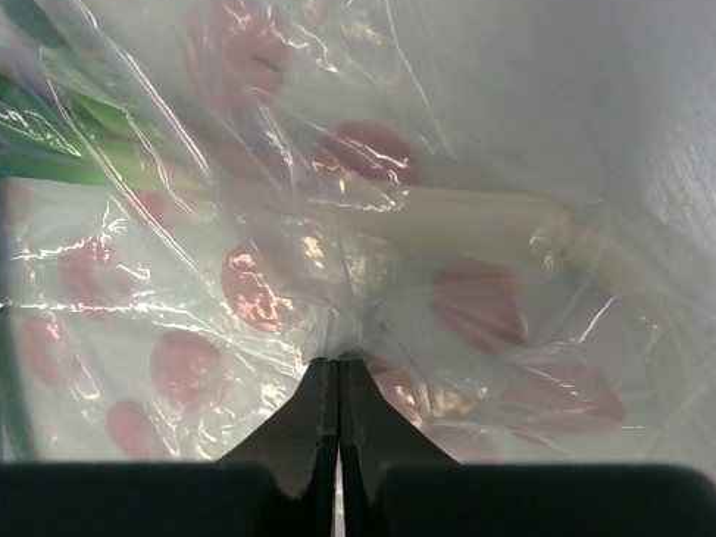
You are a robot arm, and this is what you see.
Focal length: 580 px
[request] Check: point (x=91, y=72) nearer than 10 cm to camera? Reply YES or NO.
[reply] NO
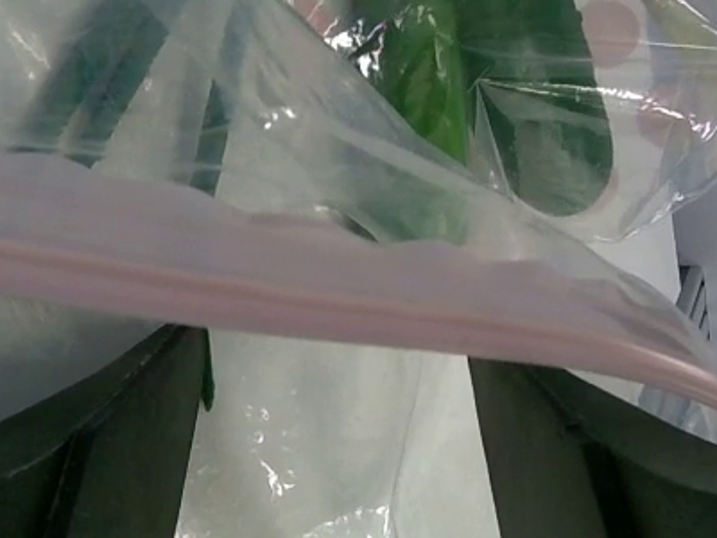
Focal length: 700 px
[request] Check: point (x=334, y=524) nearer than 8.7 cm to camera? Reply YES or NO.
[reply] NO
